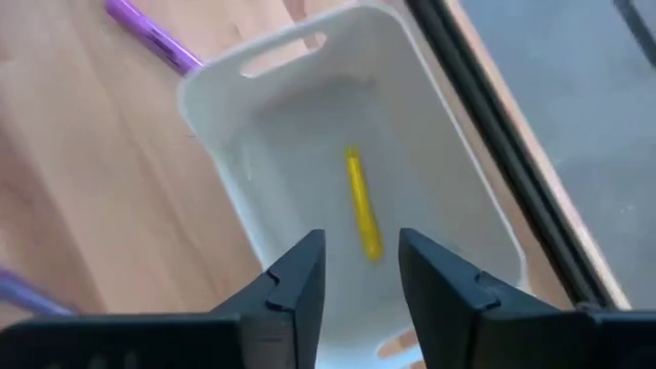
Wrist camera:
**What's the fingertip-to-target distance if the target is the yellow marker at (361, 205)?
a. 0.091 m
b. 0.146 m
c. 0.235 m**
b.

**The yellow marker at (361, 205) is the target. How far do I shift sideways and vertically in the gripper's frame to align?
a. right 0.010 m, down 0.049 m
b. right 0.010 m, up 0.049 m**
a.

